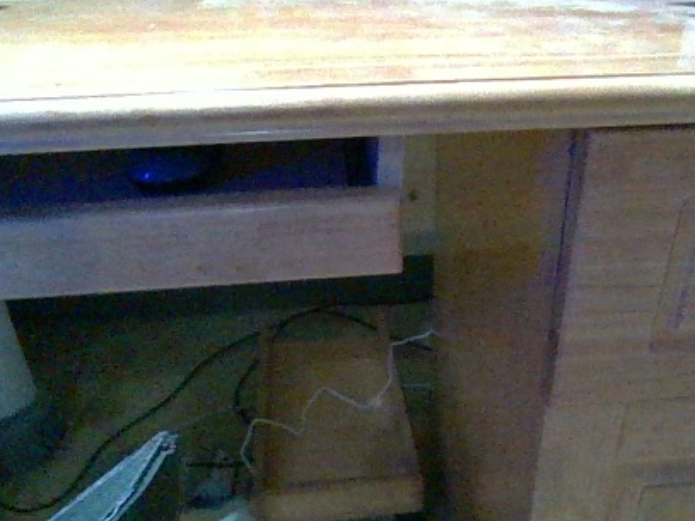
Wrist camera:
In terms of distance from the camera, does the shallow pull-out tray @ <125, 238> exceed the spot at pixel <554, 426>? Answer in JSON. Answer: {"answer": false}
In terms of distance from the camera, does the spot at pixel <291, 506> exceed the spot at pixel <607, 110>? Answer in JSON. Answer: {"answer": true}
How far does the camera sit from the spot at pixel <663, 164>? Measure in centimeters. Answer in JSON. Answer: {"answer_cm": 37.8}
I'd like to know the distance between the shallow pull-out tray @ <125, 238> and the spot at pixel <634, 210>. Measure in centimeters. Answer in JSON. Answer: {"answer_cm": 28.9}
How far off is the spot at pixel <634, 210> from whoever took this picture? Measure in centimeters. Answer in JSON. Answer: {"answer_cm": 39.2}
